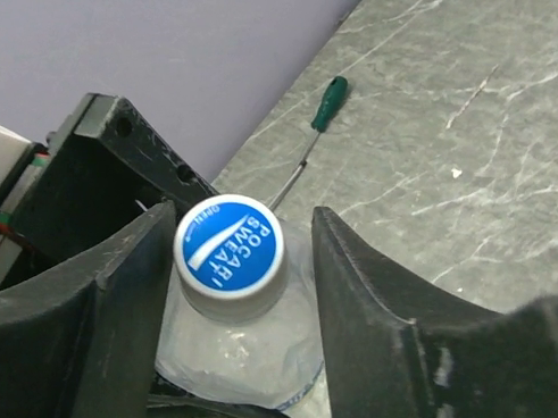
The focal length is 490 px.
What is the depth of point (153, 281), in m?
0.120
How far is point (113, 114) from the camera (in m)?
0.180
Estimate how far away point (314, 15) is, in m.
0.811
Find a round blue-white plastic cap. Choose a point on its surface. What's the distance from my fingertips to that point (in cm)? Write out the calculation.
Where the fingertips would meet: at (241, 214), depth: about 14.9 cm
Round blue-white plastic cap: at (228, 239), depth: about 12.9 cm
Ahead = object depth - fingertip depth = 12.9 - 14.9 = -2.0 cm
Right of the fingertips: about -0.2 cm
Down from the fingertips: about 0.4 cm
Straight-line distance = sqrt(ahead^2 + right^2 + down^2) = sqrt((-2.0)^2 + (-0.2)^2 + 0.4^2) = 2.0 cm
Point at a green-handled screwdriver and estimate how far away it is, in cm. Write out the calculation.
Location: (333, 100)
Opposite edges: (287, 194), (343, 77)
Span in the image = sqrt((343 - 287)^2 + (194 - 77)^2) = 130 px
True span: about 18.6 cm
Depth = focal length * true span / span in the image = 490 * 18.6 / 130 = 70.1 cm
